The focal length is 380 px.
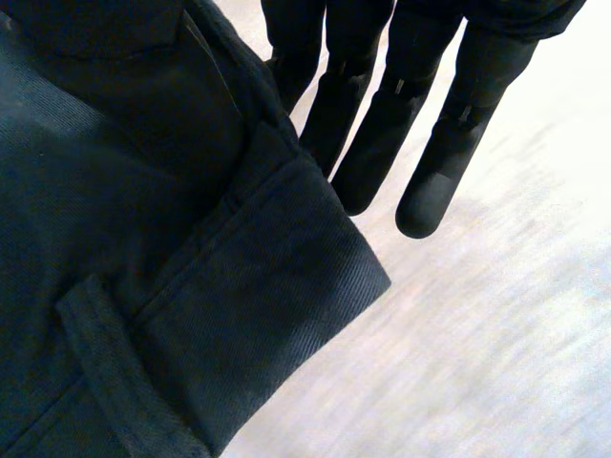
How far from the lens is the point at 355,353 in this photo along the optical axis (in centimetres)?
43.2

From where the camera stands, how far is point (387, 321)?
0.430m

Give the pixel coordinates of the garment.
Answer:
(143,267)

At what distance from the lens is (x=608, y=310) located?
394 mm
